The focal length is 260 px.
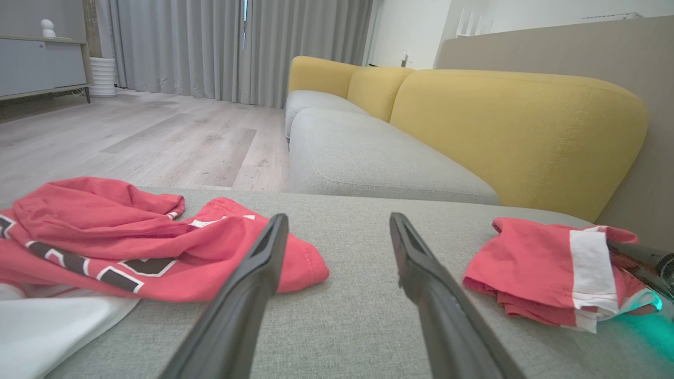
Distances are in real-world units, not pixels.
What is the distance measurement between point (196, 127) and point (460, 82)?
186.0 cm

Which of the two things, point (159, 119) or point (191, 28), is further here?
point (191, 28)

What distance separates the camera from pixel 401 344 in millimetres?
191

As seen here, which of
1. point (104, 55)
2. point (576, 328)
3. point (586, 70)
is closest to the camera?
point (576, 328)

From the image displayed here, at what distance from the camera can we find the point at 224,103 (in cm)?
308.6

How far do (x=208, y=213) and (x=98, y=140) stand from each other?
1711 millimetres

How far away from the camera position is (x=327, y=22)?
10.184 ft

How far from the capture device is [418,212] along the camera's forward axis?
0.413m

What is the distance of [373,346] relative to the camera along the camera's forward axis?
0.610 feet

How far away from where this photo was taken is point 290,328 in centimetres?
18.9

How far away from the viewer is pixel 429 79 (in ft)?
4.169

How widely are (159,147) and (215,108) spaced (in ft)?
4.656

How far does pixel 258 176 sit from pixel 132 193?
1133 millimetres

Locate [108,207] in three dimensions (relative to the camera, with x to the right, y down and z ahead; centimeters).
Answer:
(-19.0, 0.5, 20.7)

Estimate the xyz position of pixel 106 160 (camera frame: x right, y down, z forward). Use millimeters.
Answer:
(-1143, -206, 1235)

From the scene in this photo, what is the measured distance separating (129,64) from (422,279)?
4068 millimetres

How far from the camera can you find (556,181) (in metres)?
0.672

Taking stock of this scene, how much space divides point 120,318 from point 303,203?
0.242m

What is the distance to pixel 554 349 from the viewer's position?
0.654 ft

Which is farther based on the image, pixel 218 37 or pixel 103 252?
pixel 218 37

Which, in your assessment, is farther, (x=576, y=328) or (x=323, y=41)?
(x=323, y=41)

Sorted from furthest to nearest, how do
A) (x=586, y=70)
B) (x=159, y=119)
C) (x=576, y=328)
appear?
(x=159, y=119) → (x=586, y=70) → (x=576, y=328)

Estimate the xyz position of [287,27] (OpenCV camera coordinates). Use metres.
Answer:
(-0.597, -2.106, 3.052)
